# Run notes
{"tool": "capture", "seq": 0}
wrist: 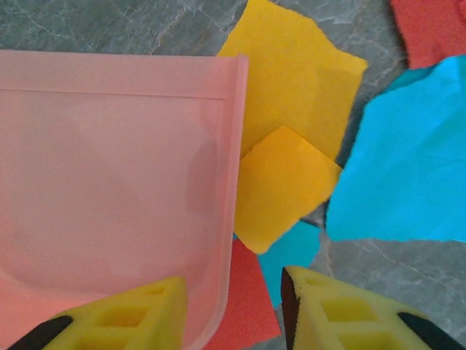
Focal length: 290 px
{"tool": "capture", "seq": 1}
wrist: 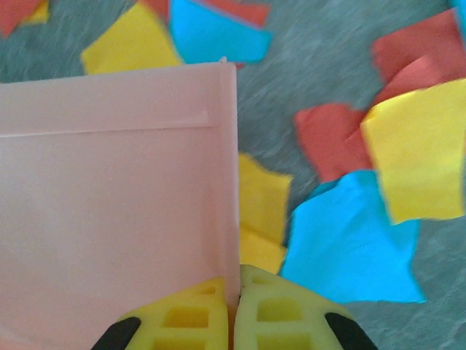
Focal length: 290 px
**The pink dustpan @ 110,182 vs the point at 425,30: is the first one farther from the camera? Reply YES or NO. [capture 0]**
YES.

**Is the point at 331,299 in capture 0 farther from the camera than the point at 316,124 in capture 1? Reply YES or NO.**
NO.

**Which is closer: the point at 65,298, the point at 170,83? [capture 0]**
The point at 170,83.

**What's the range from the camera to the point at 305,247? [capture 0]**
13.1 centimeters.

